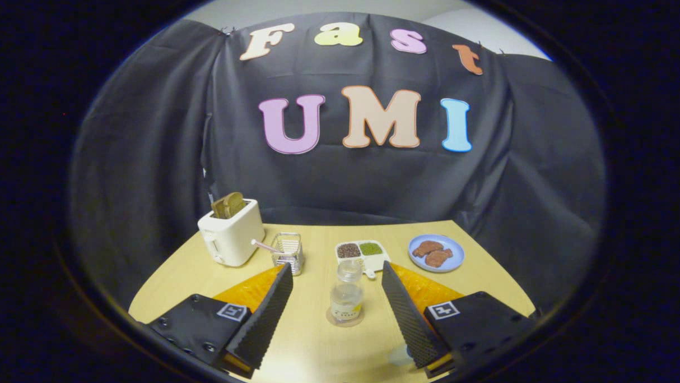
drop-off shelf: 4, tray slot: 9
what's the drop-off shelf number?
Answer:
The drop-off shelf is number 4.
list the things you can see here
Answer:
toaster with bread, wire basket, divided dish, clear bottle, blue plate with brown food, table, gripper jaws, colorful letters, black curtain
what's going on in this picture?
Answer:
Two gripper jaws are open around a clear bottle on a light wooden table, with a toaster, a wire basket, a divided dish and a plate of food behind it.
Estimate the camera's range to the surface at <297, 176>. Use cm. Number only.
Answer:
79.7
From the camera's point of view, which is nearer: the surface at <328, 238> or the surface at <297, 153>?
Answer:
surface at <328, 238>
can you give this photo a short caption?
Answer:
A robot gripper reaches over a table of food items beneath colorful letters on a black curtain.
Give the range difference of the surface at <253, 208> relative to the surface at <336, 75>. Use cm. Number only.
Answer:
-13.8
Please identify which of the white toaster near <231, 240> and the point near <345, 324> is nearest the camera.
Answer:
point near <345, 324>
